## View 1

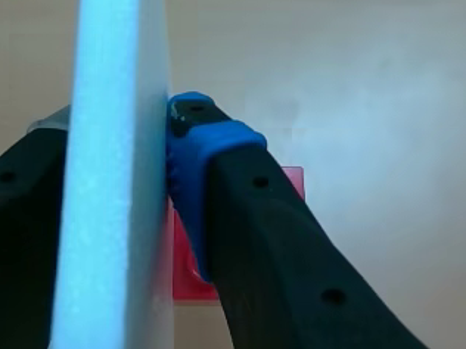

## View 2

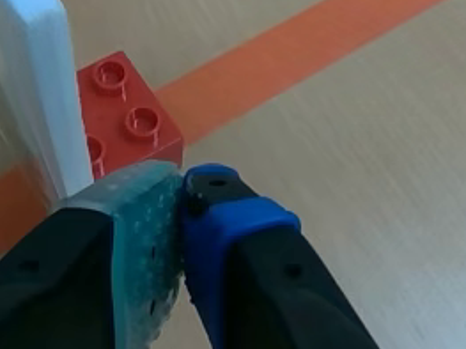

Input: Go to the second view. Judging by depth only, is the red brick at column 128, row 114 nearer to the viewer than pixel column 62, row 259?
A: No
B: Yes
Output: A
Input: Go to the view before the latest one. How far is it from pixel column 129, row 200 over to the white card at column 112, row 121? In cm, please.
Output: 1.0 cm
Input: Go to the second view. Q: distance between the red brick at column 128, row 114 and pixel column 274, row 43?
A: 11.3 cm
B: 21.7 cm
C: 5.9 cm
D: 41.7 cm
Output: C
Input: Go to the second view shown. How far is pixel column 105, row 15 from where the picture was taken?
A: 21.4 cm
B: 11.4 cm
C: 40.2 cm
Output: A
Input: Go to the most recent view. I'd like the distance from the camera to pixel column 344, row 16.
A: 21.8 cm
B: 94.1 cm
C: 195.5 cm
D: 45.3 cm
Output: A
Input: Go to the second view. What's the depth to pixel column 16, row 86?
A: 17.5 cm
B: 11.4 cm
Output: B
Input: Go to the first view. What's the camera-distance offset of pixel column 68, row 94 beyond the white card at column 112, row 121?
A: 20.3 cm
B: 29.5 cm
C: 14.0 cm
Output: C
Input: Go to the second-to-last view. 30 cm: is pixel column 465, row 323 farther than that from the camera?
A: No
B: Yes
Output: A
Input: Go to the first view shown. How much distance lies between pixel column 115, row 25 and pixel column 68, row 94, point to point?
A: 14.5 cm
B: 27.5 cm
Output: A
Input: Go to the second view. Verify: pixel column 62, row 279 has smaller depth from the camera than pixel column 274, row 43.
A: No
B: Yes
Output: B
